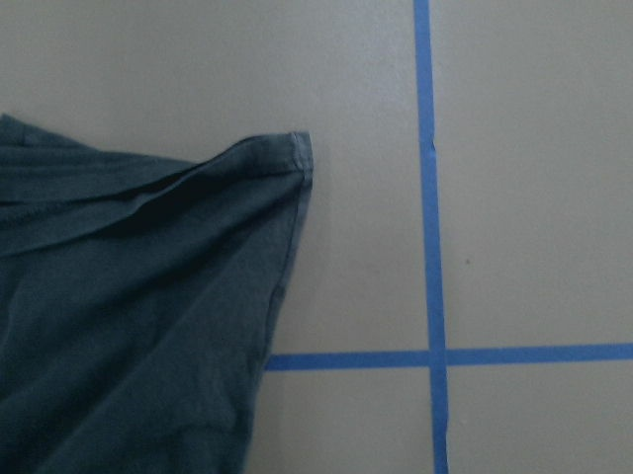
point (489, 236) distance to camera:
28.0 cm
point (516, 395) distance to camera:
26.9 cm
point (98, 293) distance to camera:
26.9 cm
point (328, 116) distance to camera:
28.9 cm
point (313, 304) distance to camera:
27.5 cm
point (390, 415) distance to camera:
26.7 cm
